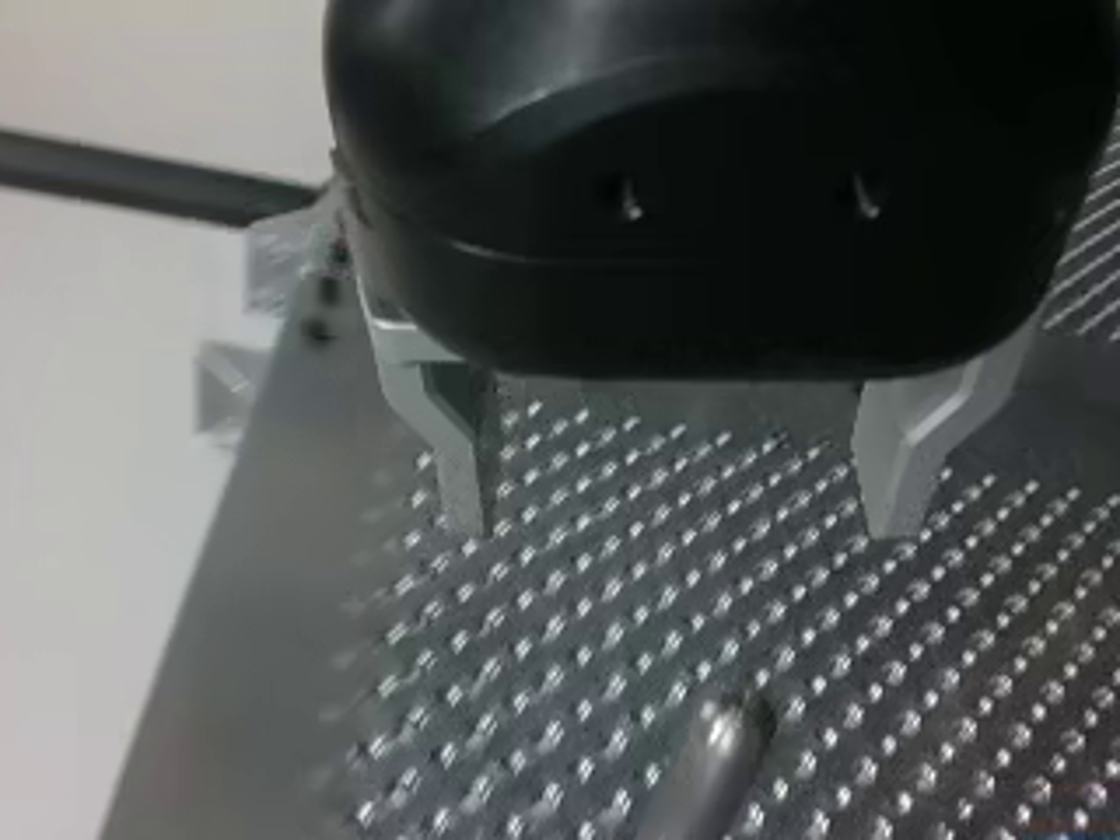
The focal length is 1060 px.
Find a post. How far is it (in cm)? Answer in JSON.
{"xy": [712, 757], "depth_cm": 14.1}
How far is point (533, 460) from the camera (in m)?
0.406
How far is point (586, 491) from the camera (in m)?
0.399
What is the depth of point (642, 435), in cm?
43.1
